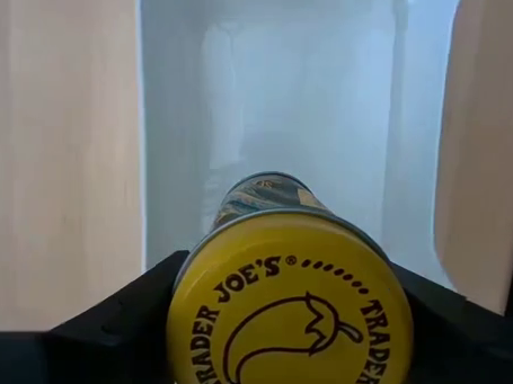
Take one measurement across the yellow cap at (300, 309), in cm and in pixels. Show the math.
Real size ≈ 4.5 cm
Edge pixels: (169, 309), (409, 309)
Size in the image = 409 - 169 = 240 px
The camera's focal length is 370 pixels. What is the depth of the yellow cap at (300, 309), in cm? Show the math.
Depth = focal length * real size / size in the image = 370 * 4.5 / 240 = 6.9 cm
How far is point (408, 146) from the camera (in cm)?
22.5
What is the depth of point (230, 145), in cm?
22.6
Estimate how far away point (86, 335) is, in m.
0.059
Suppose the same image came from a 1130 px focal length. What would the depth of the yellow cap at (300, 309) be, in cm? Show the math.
Depth = focal length * real size / size in the image = 1130 * 4.5 / 240 = 21.2 cm
